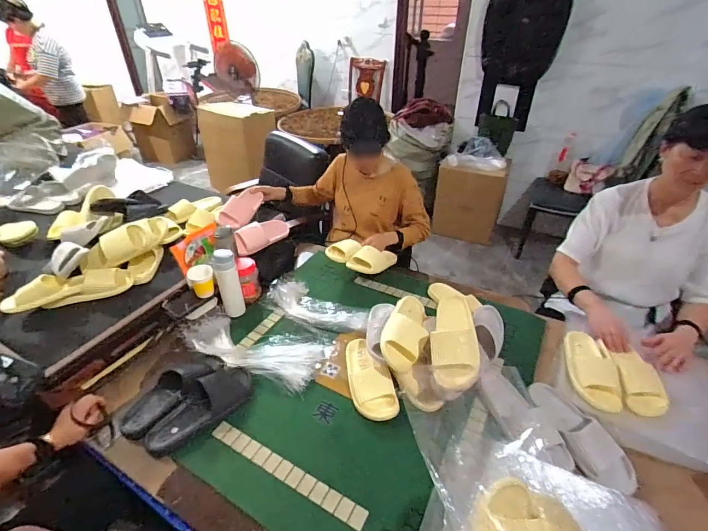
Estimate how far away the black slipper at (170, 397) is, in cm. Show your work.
Opposite edges: (121, 433), (208, 355)
Real size across the line of sight ≈ 29.8 cm
Apparent size = sqrt((208 - 121)^2 + (433 - 355)^2) = 117 px
Focal length ≈ 370 px
Distance = focal length * real size / apparent size = 370 * 29.8 / 117 = 94.2 cm
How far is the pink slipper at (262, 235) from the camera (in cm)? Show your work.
Opposite edges: (236, 247), (286, 222)
Real size across the line of sight ≈ 21.1 cm
Apparent size = sqrt((286 - 236)^2 + (247 - 222)^2) = 56 px
Distance = focal length * real size / apparent size = 370 * 21.1 / 56 = 139.4 cm
